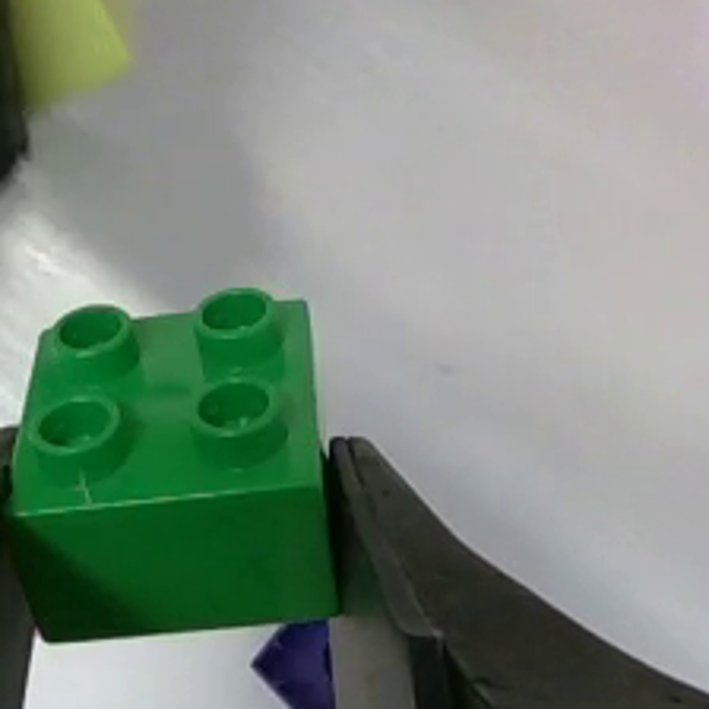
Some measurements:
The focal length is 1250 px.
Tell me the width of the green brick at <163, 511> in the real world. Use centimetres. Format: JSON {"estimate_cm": 3.1}
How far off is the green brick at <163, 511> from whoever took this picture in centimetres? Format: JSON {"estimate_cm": 12.1}
